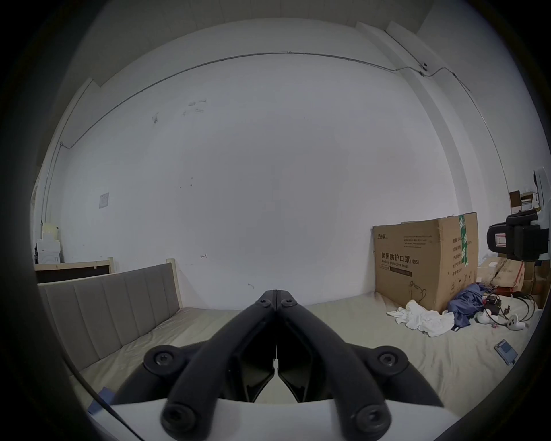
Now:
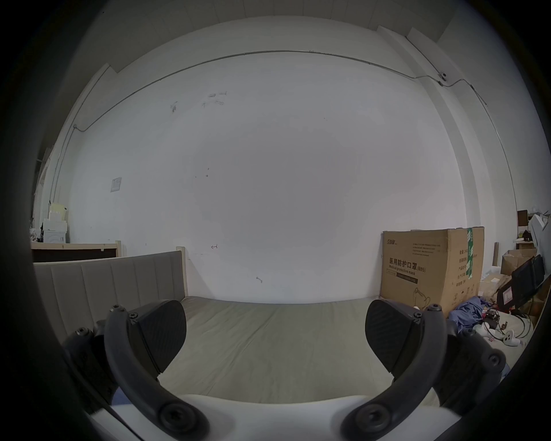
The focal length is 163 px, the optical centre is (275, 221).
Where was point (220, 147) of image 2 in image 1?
[202, 155]
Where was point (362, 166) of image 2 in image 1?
[346, 162]
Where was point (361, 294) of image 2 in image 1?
[356, 292]
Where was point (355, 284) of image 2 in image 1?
[349, 282]
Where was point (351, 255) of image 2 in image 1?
[341, 254]
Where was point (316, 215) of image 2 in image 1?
[302, 216]
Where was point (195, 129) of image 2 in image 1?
[176, 140]
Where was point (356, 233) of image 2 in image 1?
[345, 231]
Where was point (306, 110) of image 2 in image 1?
[286, 111]
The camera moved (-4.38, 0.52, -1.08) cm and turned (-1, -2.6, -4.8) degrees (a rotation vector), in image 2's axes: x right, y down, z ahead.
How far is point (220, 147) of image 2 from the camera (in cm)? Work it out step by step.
In image 1: (202, 155)
Lens distortion: too large to triangulate
Depth ≈ 119.0 cm
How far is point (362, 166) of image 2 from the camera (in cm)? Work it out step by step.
In image 1: (346, 162)
Lens distortion: too large to triangulate
Depth ≈ 111.1 cm
